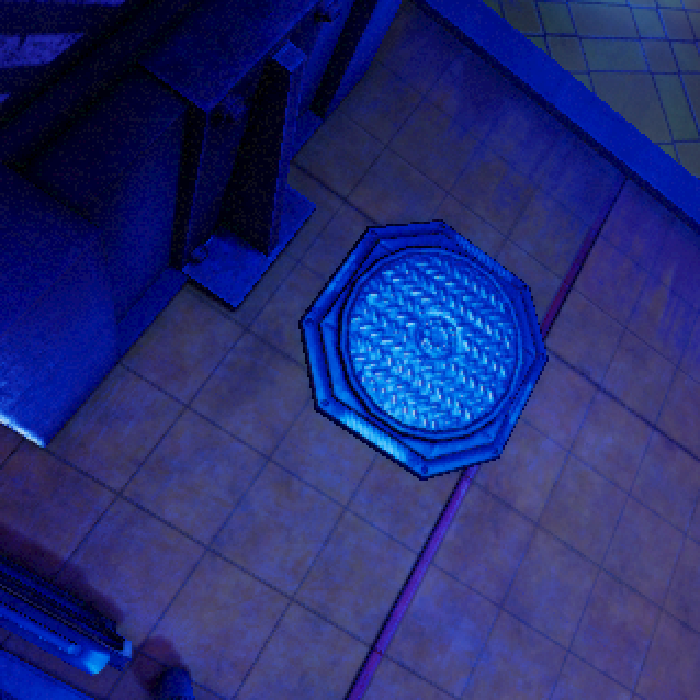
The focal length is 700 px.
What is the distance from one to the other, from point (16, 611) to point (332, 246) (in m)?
3.28

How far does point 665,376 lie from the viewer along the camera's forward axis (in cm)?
660

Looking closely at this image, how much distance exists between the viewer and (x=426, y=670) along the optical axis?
5.57 meters

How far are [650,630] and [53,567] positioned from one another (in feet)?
15.3

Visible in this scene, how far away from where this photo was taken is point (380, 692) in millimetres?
5471

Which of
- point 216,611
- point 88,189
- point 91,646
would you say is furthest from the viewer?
point 216,611

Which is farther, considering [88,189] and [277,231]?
[277,231]

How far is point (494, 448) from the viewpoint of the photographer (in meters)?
5.98

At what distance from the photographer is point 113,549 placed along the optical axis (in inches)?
207

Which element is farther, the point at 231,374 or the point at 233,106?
the point at 231,374

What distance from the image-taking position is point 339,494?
565 centimetres

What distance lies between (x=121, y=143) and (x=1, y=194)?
1.72ft

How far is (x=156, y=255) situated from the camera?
4906 mm

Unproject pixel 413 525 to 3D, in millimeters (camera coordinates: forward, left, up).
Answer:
(5744, -549, -1344)

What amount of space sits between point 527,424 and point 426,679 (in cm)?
209

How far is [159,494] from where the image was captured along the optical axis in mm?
5370

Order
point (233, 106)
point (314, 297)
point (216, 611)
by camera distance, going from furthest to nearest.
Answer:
point (314, 297) → point (216, 611) → point (233, 106)

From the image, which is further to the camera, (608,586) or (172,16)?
(608,586)

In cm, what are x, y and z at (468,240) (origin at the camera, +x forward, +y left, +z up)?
(631, -111, 102)

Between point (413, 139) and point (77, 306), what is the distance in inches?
154

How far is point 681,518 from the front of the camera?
6344 millimetres

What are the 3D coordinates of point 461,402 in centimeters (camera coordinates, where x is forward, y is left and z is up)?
(591, -97, -42)

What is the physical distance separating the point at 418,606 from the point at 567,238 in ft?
11.7
